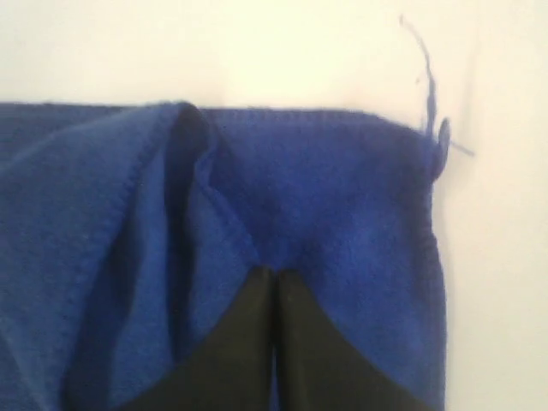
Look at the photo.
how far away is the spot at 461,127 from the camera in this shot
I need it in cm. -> about 16 cm
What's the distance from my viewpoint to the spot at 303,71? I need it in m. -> about 0.18 m
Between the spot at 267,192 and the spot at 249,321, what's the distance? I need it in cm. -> about 9 cm
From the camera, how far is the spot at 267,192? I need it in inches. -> about 7 in
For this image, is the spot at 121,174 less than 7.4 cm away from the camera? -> no
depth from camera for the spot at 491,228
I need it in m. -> about 0.16 m
